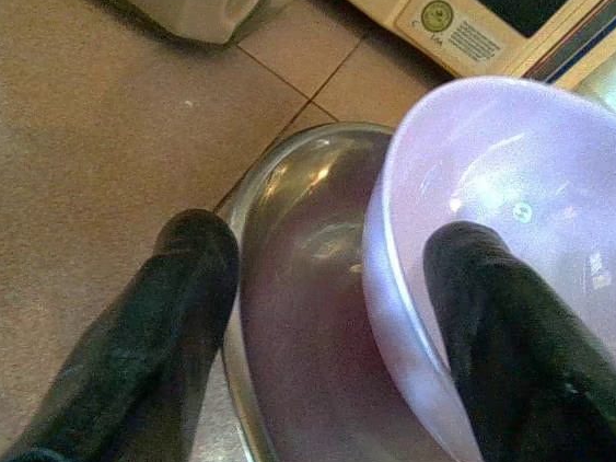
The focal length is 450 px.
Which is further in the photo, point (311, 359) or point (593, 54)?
point (593, 54)

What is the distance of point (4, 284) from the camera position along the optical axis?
11.5cm

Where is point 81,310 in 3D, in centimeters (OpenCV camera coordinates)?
(-6.3, 2.2, 12.1)

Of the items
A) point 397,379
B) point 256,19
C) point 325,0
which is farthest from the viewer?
point 325,0

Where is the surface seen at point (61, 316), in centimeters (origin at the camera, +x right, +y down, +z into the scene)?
(-6.7, 2.3, 11.8)

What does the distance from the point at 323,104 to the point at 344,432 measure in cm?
17.2

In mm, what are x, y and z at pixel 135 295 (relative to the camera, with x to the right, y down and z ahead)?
(-27, 10, 68)

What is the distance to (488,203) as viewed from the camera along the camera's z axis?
0.18m

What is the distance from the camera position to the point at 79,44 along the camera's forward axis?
178 millimetres

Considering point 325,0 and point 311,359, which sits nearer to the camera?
point 311,359

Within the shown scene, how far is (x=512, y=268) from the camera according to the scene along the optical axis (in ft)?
0.25

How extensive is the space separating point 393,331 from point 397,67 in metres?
0.25

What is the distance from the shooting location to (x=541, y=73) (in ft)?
0.92

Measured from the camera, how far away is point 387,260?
10.3cm

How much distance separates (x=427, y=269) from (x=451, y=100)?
0.07 m

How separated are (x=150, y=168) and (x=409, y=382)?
11.5 centimetres

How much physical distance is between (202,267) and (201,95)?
0.14 metres

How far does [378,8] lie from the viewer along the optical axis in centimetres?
28.3

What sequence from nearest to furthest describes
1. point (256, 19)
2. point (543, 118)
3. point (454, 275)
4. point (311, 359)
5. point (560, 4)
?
point (454, 275)
point (311, 359)
point (543, 118)
point (256, 19)
point (560, 4)

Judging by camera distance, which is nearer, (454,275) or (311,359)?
(454,275)

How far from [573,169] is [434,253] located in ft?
0.37

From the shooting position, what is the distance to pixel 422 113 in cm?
13.9

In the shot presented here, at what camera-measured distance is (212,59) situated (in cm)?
21.4
